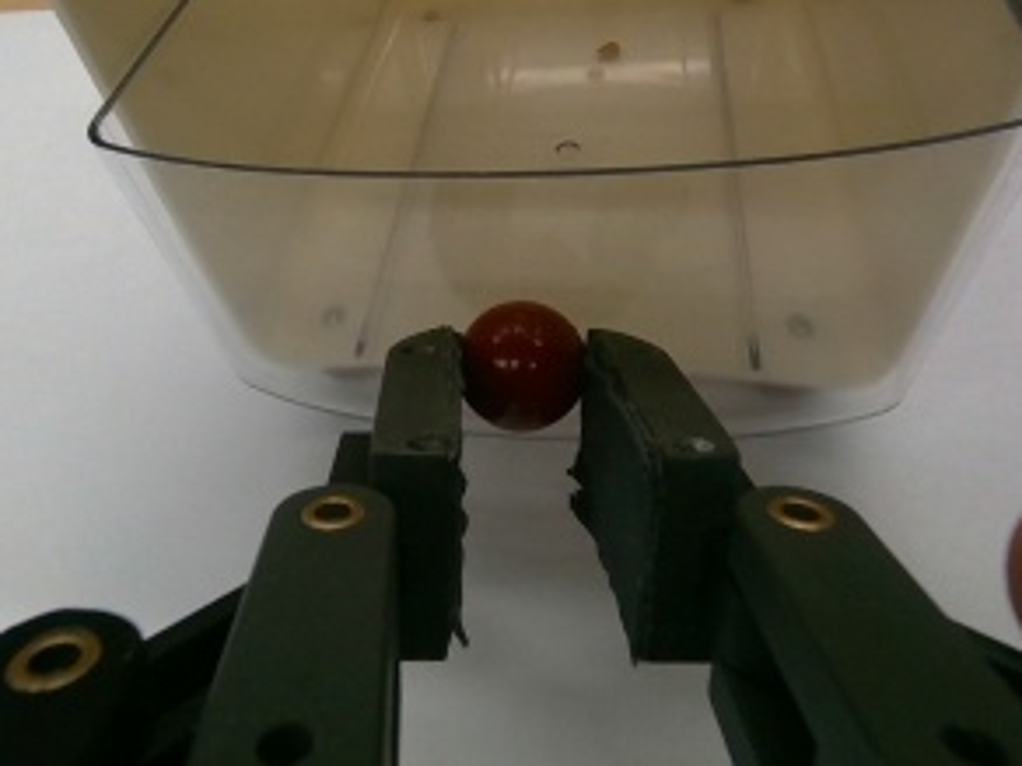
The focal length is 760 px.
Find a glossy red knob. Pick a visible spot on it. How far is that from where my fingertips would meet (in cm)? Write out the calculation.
Where the fingertips would meet: at (520, 390), depth ≈ 11.2 cm
Glossy red knob: at (523, 362), depth ≈ 9.8 cm
Forward = object depth − fingertip depth = 9.8 − 11.2 = -1.4 cm
Right of the fingertips ≈ -0.1 cm
Down from the fingertips ≈ -0.4 cm
Straight-line distance = √(forward² + right² + down²) = √((-1.4)² + (-0.1)² + (-0.4)²) = 1.5 cm
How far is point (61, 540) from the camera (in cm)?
16.3
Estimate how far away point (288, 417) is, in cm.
17.4
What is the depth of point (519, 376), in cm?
9.9
